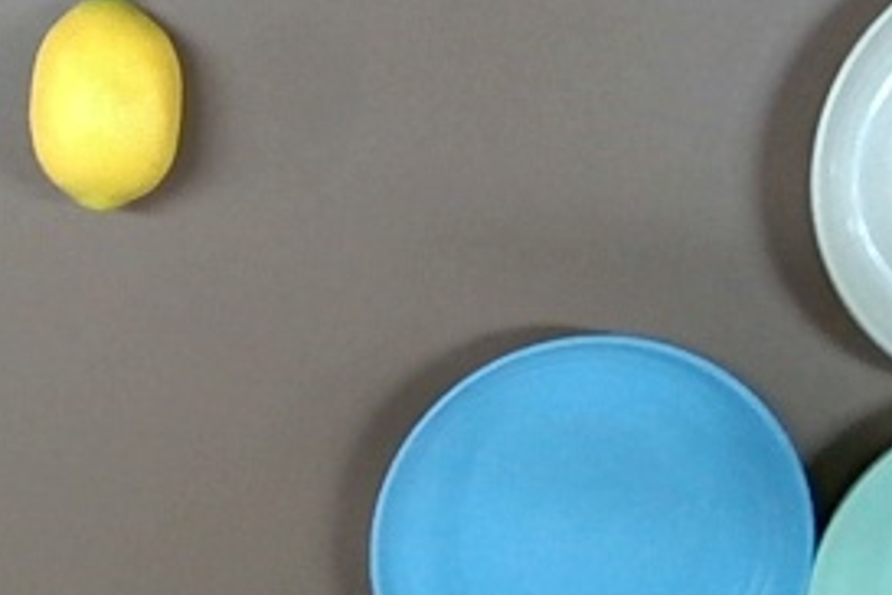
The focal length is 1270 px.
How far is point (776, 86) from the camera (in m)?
0.562
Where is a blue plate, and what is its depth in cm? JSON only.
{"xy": [596, 485], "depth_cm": 57.8}
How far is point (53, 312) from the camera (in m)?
0.576
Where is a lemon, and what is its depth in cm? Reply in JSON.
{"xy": [109, 86], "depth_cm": 50.5}
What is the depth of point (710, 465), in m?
0.572
